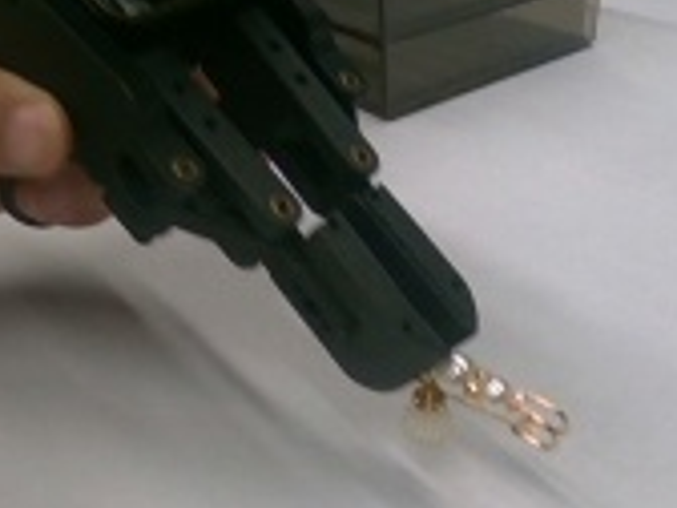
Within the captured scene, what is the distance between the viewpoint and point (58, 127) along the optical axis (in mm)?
196

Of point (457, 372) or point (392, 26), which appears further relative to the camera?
point (392, 26)

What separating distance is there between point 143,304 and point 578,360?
5.26 inches

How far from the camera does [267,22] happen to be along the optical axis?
21.3 cm

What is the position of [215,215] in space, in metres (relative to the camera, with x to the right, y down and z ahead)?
(-0.027, -0.008, 0.191)

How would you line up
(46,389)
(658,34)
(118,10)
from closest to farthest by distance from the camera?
(118,10) → (46,389) → (658,34)

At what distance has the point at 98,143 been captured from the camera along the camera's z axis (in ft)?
0.637

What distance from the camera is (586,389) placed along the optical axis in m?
0.238

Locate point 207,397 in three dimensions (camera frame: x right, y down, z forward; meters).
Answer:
(-0.037, 0.040, 0.239)

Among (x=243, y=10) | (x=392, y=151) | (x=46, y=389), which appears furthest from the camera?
(x=392, y=151)

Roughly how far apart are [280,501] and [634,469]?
0.084 m

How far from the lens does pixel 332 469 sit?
0.703 ft

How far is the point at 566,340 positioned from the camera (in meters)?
0.256

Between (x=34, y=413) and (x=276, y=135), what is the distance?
103 mm

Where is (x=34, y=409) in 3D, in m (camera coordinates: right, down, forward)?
(-0.085, 0.043, 0.237)

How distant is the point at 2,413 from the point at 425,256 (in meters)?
0.127

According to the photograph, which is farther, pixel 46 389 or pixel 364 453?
pixel 46 389

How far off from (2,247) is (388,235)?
0.179 meters

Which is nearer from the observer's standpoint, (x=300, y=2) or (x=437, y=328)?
(x=437, y=328)

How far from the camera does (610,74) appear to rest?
430 millimetres

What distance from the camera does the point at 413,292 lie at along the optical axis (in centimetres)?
19.7

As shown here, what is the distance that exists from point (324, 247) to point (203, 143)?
0.034 meters

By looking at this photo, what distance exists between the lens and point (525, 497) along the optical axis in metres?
0.205
